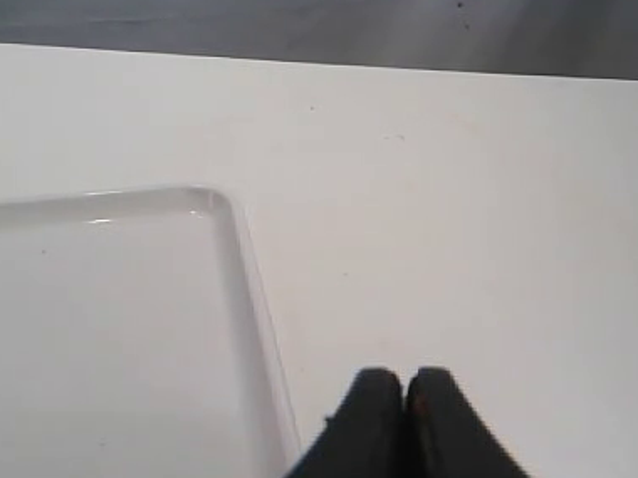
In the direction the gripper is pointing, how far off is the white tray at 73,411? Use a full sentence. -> Moving straight along its axis, the tool tip reaches the level of the white tray at 73,411 after 0.207 metres.
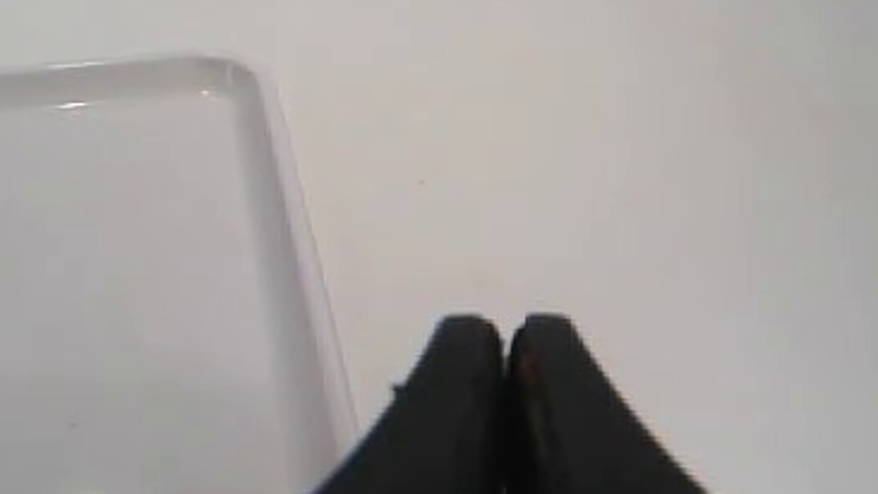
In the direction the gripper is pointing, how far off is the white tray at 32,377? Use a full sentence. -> Moving straight along its axis, the tool tip reaches the level of the white tray at 32,377 after 0.207 metres.
